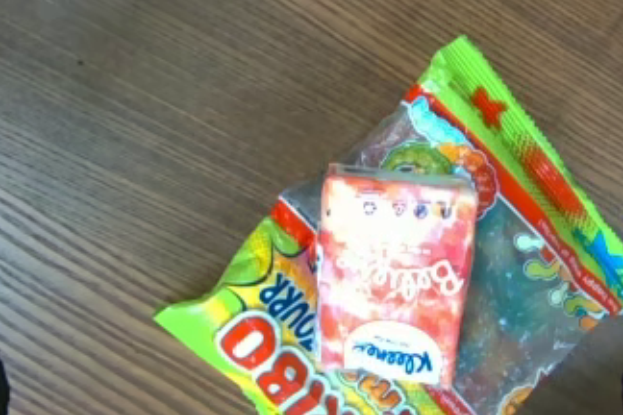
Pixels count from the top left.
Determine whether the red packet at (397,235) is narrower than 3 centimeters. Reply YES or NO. NO
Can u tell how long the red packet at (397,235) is 7.3 centimeters
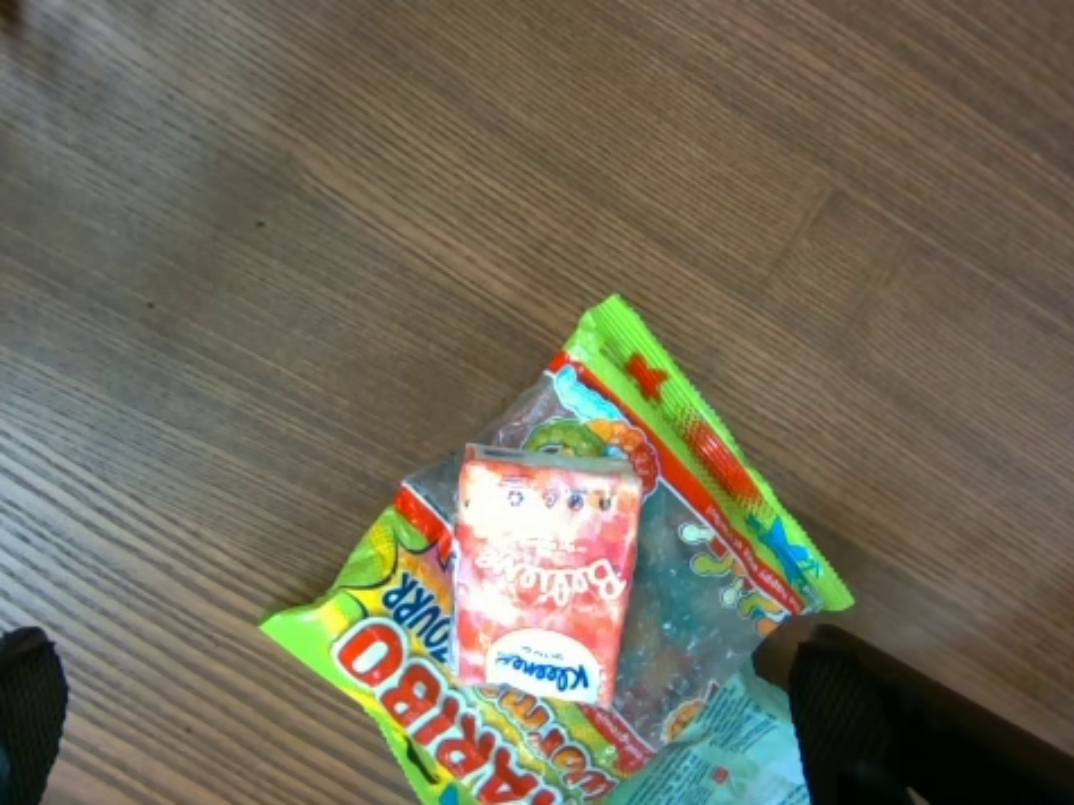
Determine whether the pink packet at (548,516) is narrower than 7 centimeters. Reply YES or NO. YES
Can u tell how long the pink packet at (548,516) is 7.2 centimeters
